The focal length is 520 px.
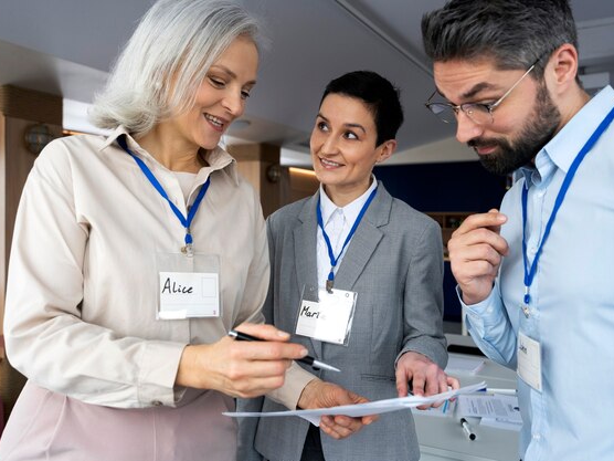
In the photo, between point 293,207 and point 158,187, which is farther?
point 293,207

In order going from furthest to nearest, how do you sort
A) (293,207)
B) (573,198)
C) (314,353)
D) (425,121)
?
1. (425,121)
2. (293,207)
3. (314,353)
4. (573,198)

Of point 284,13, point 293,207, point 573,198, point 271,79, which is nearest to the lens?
point 573,198

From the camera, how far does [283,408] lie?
1.77 metres

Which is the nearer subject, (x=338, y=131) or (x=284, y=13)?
(x=338, y=131)

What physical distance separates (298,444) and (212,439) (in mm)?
580

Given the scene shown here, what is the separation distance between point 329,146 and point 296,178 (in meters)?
10.1

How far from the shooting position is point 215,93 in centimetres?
129

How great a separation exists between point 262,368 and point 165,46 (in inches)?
30.3

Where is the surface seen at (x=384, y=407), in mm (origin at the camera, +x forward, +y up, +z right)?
(1036, -351, 155)

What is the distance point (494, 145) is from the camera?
1.29 meters

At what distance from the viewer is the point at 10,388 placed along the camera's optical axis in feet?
15.7

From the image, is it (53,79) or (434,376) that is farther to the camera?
(53,79)

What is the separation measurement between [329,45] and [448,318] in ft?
24.6

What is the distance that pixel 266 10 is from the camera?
4312 mm

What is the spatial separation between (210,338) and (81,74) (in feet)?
13.3

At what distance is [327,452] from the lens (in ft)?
5.72

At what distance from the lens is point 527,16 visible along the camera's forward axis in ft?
3.90

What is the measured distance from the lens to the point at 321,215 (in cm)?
207

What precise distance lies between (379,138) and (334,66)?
4037mm

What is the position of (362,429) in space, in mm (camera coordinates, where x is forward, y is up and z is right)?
(1769, -674, 189)

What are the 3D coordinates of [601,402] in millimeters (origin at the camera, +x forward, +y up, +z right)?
(1062, -352, 602)

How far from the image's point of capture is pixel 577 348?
42.9 inches
